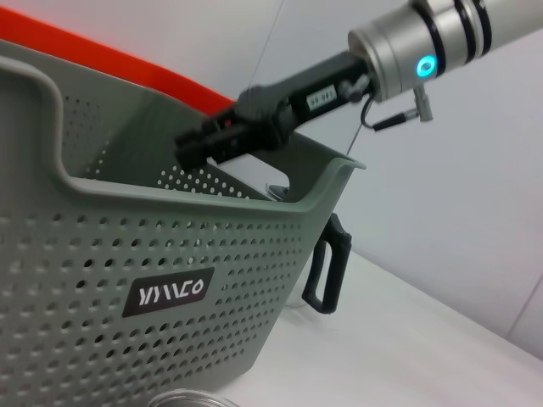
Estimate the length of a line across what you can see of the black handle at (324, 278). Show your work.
Real span: about 10.1 cm
Edges: (317, 310), (339, 221)
Span in pixels = sqrt((339 - 317)^2 + (310 - 221)^2) = 92 px
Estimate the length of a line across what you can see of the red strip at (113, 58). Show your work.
Real span: about 2.2 cm
Edges: (108, 73), (117, 50)
Span in pixels = sqrt((117 - 108)^2 + (73 - 50)^2) = 25 px
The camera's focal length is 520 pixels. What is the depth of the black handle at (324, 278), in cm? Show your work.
Depth = focal length * real span / span in pixels = 520 * 10.1 / 92 = 57.1 cm
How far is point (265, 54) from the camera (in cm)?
65.3
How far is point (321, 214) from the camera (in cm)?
37.4
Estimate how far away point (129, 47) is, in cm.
49.8
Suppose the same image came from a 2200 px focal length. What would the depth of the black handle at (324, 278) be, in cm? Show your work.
Depth = focal length * real span / span in pixels = 2200 * 10.1 / 92 = 241.5 cm
